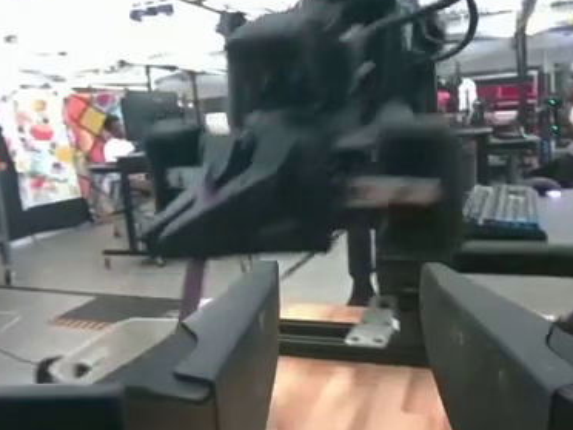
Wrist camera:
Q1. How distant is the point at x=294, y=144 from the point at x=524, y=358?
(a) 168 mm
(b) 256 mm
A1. a

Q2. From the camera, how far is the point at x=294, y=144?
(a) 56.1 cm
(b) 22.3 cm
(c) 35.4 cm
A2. b

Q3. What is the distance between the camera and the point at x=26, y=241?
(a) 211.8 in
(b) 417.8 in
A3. a

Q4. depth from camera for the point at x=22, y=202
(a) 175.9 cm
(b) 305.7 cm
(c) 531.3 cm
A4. c

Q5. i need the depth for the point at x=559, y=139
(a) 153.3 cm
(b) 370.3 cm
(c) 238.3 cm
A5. b

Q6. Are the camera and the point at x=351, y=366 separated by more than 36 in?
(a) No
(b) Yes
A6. a

